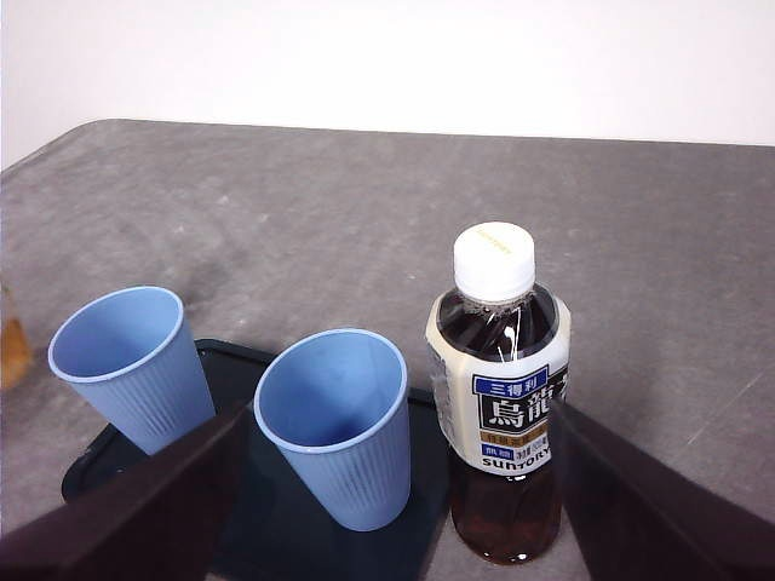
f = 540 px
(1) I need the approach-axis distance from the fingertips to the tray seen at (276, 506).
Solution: Around 17.7 centimetres
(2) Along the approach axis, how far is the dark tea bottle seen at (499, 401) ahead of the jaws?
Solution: Around 8.3 centimetres
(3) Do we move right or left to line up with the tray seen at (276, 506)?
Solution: Left
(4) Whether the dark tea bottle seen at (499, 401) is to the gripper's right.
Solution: Yes
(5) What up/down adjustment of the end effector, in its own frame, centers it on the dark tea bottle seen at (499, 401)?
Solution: Down 4.9 centimetres
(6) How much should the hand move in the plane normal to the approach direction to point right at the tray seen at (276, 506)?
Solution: Left 7.9 centimetres, down 19.0 centimetres
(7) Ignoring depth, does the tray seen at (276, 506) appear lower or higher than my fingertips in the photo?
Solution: Lower
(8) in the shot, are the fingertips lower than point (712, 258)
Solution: Yes
